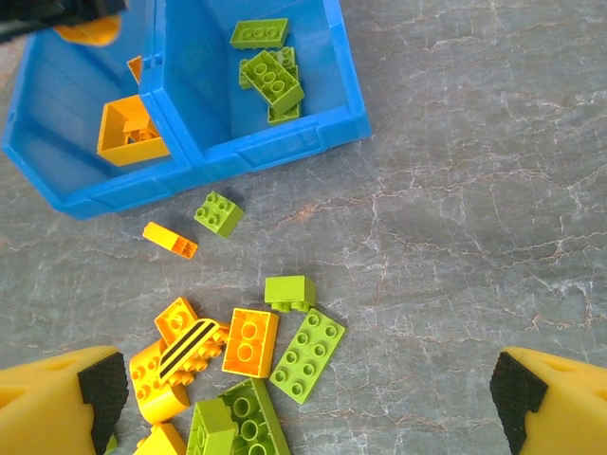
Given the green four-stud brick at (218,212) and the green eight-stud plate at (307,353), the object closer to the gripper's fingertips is the green eight-stud plate.
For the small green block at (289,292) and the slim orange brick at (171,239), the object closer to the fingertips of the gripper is the small green block.
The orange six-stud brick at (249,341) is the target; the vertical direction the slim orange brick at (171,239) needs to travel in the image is down.
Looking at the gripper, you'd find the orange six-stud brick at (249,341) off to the left in this shot.
